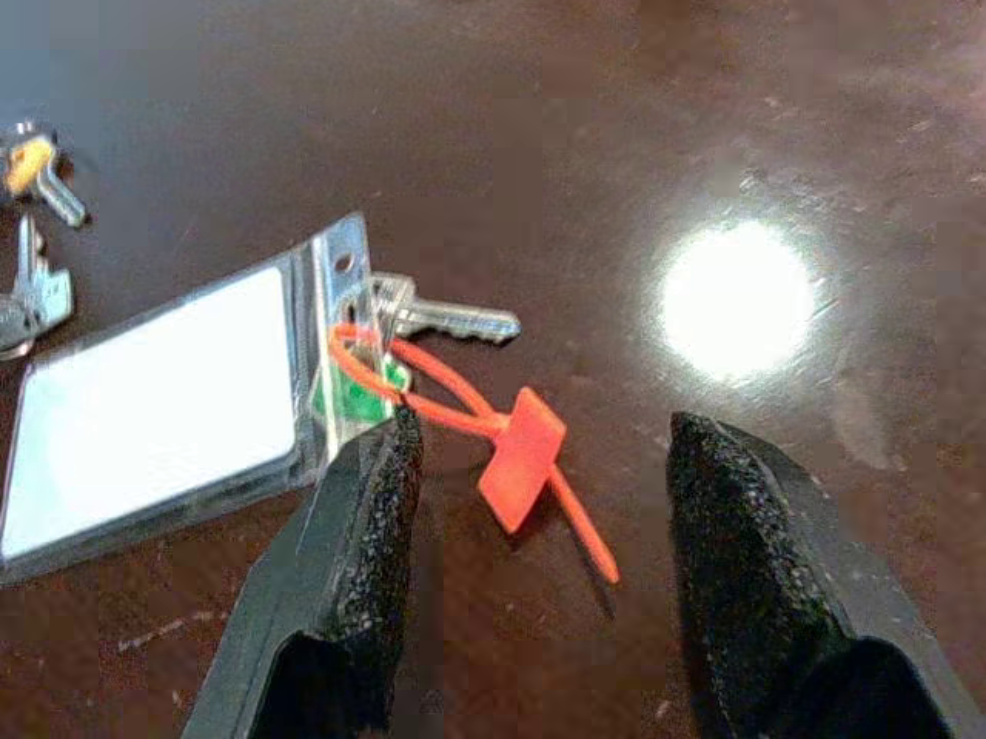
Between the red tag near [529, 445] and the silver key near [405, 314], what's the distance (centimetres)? 5.0 centimetres
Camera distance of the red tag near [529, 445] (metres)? 0.116 metres
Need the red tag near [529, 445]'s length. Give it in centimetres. 2.3 centimetres
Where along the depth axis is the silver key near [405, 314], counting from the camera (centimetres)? 14.7 centimetres
